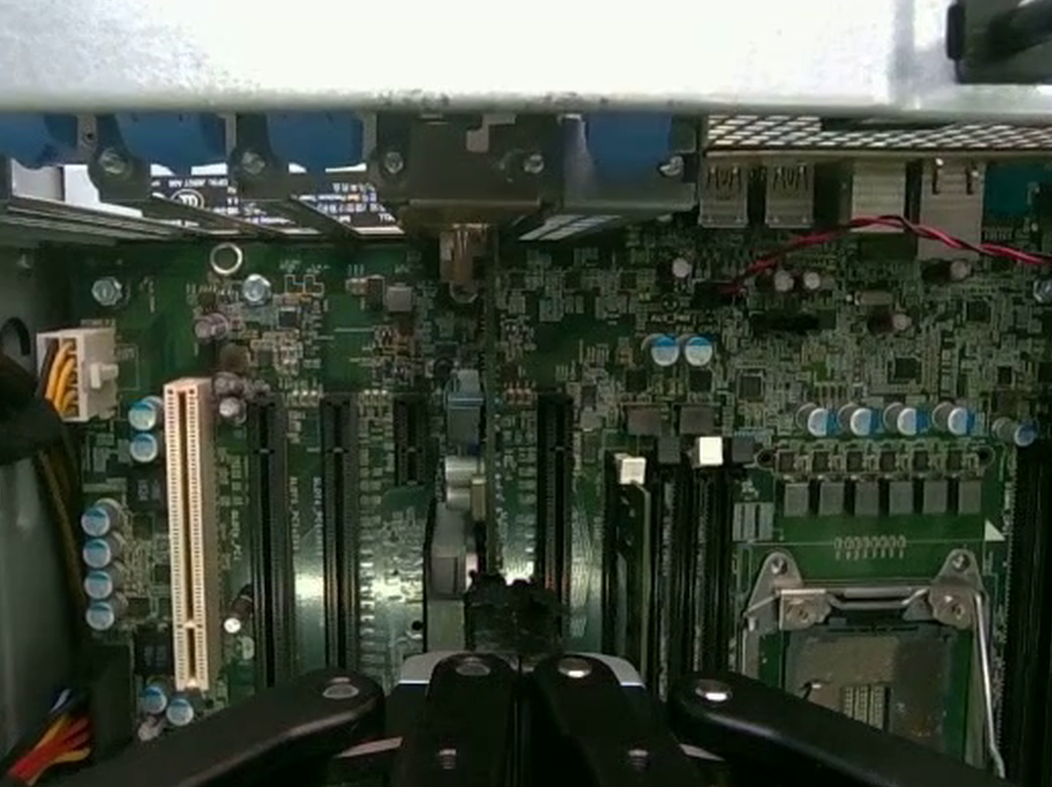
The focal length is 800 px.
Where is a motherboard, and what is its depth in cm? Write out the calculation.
Position in the image: (753, 476)
Edge pixels: (83, 450), (1019, 482)
Apparent span = √((1019 − 83)² + (482 − 450)²) = 937 px
Real span ≈ 27.5 cm
Depth = focal length × real span ÷ apparent span = 800 × 27.5 ÷ 937 = 23.5 cm
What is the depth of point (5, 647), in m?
0.202
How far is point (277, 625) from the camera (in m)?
0.232
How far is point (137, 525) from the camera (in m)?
0.229
